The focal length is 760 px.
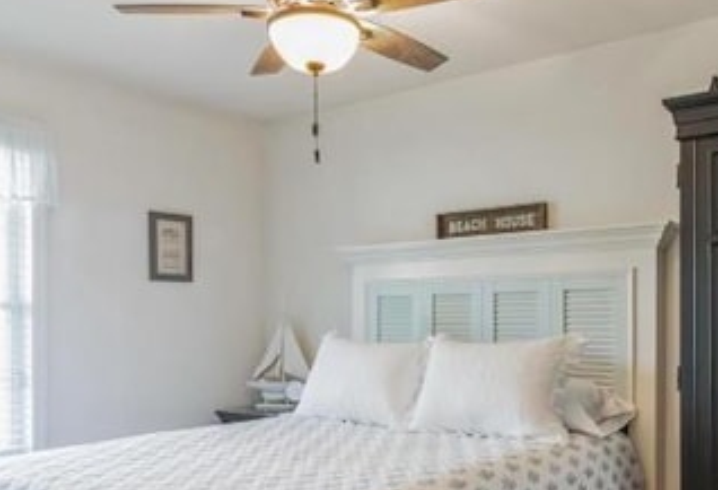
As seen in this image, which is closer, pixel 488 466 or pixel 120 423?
pixel 488 466

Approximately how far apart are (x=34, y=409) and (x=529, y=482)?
8.14ft

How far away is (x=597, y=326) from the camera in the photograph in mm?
3253

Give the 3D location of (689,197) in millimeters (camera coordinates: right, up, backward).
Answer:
(1167, 167, -2601)

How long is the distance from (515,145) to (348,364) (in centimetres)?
135

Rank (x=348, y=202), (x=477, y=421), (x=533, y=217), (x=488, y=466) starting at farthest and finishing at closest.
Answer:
(x=348, y=202) → (x=533, y=217) → (x=477, y=421) → (x=488, y=466)

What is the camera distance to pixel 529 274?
11.5ft

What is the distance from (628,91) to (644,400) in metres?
1.36

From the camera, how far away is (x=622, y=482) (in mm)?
2864

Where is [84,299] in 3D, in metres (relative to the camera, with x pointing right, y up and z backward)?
(-1.37, -0.28, -3.99)

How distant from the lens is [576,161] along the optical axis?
3498 mm

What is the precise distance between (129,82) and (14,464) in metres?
2.22

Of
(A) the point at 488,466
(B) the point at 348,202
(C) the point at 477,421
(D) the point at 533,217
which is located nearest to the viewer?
(A) the point at 488,466

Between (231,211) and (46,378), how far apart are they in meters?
1.46

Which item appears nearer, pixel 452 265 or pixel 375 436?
pixel 375 436

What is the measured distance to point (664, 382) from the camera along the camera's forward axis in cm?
310

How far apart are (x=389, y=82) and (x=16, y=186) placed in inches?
73.7

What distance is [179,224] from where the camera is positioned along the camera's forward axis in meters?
4.43

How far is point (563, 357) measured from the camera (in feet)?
9.63

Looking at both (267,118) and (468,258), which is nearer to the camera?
(468,258)

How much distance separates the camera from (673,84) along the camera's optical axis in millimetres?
3207

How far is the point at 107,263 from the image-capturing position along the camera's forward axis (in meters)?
4.09

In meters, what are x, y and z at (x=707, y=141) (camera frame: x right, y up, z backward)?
(1.21, 0.36, -2.57)
